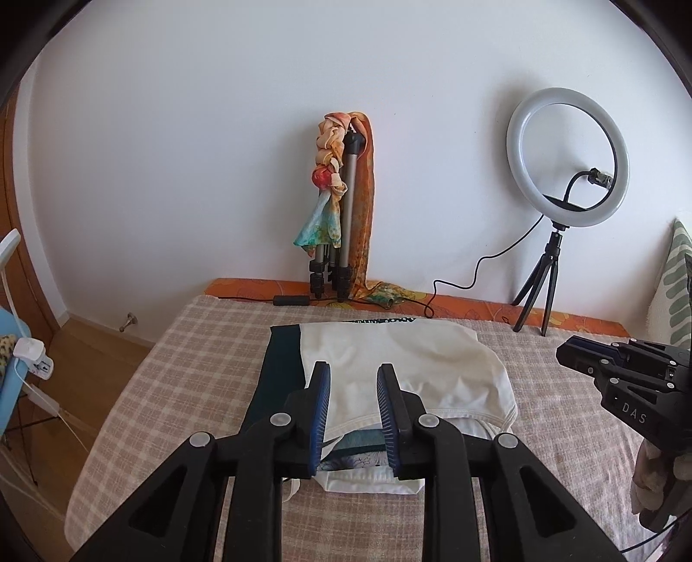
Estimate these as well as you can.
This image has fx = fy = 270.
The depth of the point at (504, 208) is 41.6 centimeters.
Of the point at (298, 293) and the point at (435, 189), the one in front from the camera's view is the point at (435, 189).
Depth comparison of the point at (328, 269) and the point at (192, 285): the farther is the point at (192, 285).
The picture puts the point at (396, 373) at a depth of 29.2 centimeters.
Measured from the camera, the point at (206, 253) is 53.8 centimeters away.
